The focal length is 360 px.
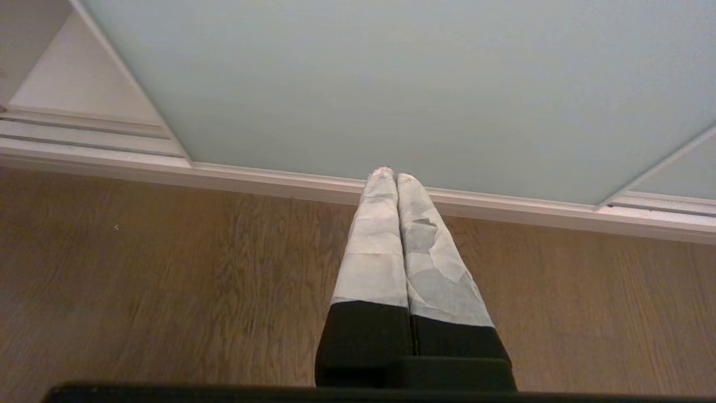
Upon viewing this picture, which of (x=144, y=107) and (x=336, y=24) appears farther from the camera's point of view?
(x=144, y=107)

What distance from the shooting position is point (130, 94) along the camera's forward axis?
75.6cm

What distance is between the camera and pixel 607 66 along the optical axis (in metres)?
0.42

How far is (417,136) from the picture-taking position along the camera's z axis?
555 millimetres

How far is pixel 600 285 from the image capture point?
71.2 centimetres

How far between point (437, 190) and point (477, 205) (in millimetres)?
95

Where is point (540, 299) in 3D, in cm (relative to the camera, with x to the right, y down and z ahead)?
(35.3, 18.9, 69.3)

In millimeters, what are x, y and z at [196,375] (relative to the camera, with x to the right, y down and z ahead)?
(-275, 295, 608)

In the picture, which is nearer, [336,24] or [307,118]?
[336,24]

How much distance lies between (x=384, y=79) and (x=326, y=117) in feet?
0.38

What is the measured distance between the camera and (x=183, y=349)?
62.4 cm

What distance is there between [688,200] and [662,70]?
0.41 meters

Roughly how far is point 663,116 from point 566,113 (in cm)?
13.7

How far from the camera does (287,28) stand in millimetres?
410

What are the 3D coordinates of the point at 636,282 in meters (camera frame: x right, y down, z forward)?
(0.564, 0.165, 0.719)

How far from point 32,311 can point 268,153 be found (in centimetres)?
50.5

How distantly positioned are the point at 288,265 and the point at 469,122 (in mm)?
417

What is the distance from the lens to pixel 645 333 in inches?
26.75

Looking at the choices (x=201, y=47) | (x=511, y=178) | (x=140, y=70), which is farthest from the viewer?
(x=511, y=178)

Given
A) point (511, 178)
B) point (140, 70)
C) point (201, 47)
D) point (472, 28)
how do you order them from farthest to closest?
point (511, 178) → point (140, 70) → point (201, 47) → point (472, 28)

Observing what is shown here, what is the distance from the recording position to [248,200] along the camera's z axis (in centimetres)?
75.1

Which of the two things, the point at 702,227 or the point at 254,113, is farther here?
the point at 702,227

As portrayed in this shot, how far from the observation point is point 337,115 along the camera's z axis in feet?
1.74
